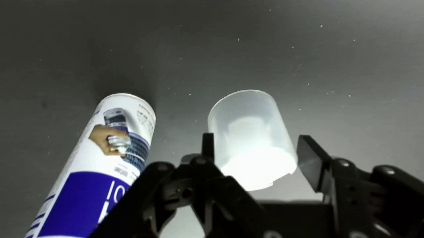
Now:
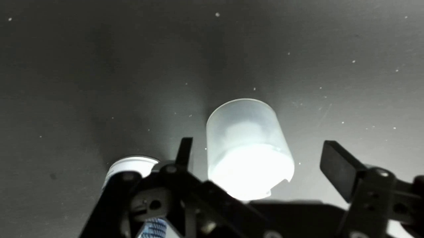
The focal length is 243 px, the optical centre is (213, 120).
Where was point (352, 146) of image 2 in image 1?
[315, 109]
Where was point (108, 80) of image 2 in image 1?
[113, 11]
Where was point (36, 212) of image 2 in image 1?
[20, 143]
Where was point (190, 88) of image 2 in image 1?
[184, 30]
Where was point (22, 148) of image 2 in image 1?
[19, 70]
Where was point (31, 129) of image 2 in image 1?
[32, 51]
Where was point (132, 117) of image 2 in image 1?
[129, 52]
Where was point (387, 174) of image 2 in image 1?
on the gripper
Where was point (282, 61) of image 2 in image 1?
[264, 16]
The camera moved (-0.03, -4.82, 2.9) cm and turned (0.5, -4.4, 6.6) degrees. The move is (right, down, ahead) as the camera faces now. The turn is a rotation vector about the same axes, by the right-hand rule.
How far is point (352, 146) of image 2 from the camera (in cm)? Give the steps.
In image 1: (315, 109)
Lens distortion: small
With the camera's turn undone = (315, 109) rotated by (-0.5, 4.4, -6.6) degrees = (336, 98)
Disparity in y = 98 - 146 = -48 px
Pixels from centre = 98 - 120 = -22 px
Depth = (focal length × move down - pixels from centre × move ahead) / disparity = (243 × (-4.82) - (-22) × 2.9) / (-48) = (-1171.26 - (-63.8)) / (-48) = -1107.46 / (-48) = 23.1 cm
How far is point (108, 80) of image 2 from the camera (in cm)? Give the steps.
In image 1: (113, 11)
Lens distortion: small
With the camera's turn undone = (113, 11) rotated by (-0.5, 4.4, -6.6) degrees = (123, 27)
Disparity in y = 27 - 80 = -53 px
Pixels from centre = 27 - 120 = -93 px
Depth = (focal length × move down - pixels from centre × move ahead) / disparity = (243 × (-4.82) - (-93) × 2.9) / (-53) = (-1171.26 - (-269.7)) / (-53) = -901.56 / (-53) = 17.0 cm
